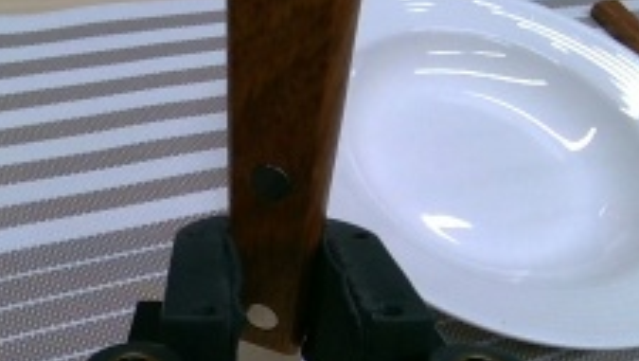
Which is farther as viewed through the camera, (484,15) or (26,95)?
(484,15)

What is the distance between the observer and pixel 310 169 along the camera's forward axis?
8.5 cm

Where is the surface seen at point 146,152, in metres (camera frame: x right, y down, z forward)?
(-0.079, -0.013, 0.275)

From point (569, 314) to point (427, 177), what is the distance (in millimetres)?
88

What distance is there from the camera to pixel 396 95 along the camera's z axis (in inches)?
12.61

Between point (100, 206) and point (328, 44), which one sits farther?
point (100, 206)

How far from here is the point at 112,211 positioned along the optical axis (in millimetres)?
250

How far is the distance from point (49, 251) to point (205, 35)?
158mm

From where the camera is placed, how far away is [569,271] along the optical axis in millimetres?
268

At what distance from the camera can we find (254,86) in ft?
0.258

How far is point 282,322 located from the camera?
100mm

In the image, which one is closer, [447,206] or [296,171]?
[296,171]

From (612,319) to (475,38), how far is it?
164mm

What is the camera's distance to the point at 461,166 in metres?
0.303

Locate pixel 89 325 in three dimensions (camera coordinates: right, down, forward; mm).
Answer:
(-85, 53, 214)

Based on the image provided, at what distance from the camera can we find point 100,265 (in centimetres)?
23.2

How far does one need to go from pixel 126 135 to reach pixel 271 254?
8.11 inches

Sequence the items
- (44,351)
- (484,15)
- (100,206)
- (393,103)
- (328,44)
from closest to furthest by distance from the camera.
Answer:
(328,44)
(44,351)
(100,206)
(393,103)
(484,15)

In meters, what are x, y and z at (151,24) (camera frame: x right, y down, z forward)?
(-0.092, -0.085, 0.335)

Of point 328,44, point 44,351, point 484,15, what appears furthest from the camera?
point 484,15

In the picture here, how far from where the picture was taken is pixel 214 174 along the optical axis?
0.275m

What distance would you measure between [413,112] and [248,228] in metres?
0.238

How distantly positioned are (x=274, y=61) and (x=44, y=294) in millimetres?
181
